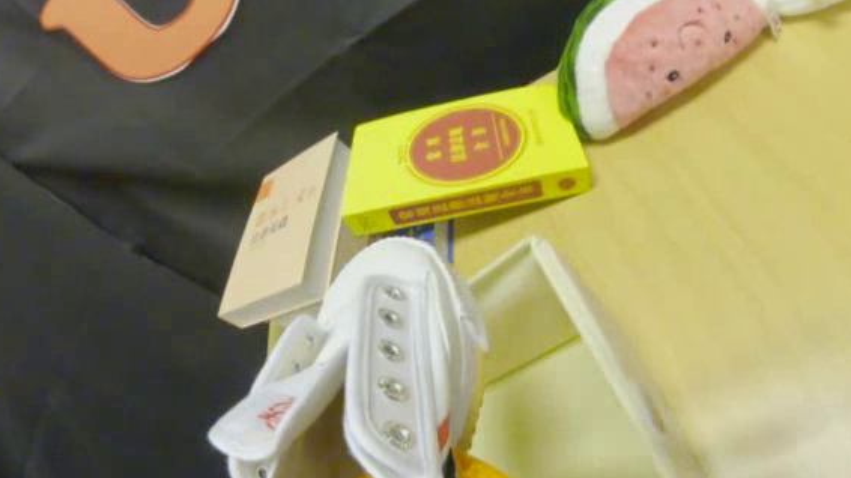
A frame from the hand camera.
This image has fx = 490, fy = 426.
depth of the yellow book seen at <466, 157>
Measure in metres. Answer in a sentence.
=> Relative to the camera, the yellow book seen at <466, 157> sits at a depth of 0.514 m.
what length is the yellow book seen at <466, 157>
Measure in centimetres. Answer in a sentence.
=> The overall length of the yellow book seen at <466, 157> works out to 25.8 cm.
